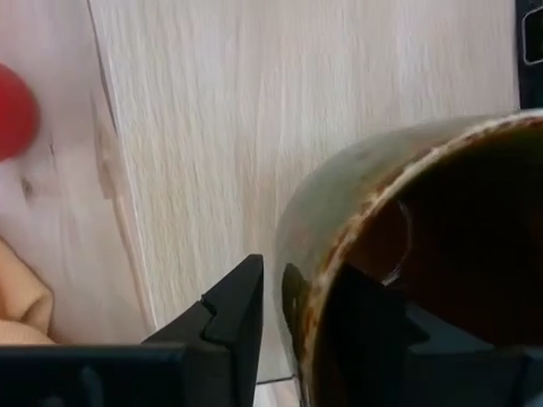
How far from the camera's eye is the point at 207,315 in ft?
0.219

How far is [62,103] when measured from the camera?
30.1cm

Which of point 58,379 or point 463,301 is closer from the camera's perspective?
point 58,379

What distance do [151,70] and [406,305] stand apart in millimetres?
152

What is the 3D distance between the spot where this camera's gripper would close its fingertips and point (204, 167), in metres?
0.088

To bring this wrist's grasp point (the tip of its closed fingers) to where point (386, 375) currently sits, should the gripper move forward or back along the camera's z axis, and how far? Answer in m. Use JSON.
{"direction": "back", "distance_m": 0.042}

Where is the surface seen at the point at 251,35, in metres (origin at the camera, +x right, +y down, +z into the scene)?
(-0.009, -0.080, 0.174)

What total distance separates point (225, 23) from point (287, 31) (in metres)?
0.030

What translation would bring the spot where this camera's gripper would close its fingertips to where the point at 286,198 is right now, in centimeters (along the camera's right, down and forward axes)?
(0.1, -2.3, 7.6)

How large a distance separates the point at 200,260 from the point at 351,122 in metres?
0.103

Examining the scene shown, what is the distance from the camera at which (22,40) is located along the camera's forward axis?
0.955ft

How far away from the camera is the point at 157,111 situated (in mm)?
172

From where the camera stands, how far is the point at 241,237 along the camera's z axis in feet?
0.608

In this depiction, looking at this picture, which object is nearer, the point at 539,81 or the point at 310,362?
the point at 310,362

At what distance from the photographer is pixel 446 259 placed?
160 millimetres

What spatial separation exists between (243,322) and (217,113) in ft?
0.428

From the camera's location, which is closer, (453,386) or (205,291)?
(453,386)

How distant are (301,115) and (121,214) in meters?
0.208

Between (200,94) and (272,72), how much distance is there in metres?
0.036

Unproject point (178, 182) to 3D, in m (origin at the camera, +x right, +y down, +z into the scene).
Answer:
(-0.046, -0.010, 0.178)

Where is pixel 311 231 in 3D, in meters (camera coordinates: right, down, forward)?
(0.010, 0.007, 0.092)

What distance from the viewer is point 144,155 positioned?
174 millimetres

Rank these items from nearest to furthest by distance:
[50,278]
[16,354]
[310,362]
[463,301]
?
[16,354]
[310,362]
[463,301]
[50,278]

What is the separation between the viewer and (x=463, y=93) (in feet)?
0.626

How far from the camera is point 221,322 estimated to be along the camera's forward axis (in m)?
0.064

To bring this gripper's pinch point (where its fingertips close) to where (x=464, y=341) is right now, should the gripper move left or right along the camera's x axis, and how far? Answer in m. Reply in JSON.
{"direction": "right", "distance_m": 0.025}

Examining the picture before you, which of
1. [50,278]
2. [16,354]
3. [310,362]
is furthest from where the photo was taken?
[50,278]
